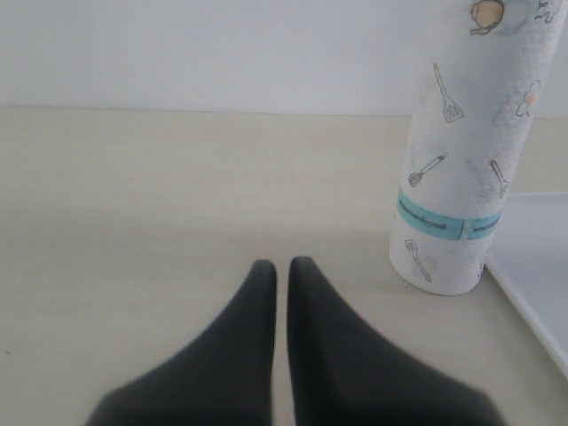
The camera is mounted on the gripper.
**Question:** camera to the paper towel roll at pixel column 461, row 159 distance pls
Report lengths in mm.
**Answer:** It's roughly 300 mm from the lens.

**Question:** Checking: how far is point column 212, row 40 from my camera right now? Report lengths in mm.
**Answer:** Point column 212, row 40 sits about 609 mm away.

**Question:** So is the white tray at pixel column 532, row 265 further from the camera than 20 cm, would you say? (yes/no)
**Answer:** yes

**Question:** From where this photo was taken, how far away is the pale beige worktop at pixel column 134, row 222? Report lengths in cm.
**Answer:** The depth is 42.4 cm.

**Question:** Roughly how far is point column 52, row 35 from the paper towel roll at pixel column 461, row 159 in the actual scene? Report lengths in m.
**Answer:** Straight line: 0.565 m.

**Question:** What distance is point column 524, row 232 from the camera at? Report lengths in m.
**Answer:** 0.427 m or so.

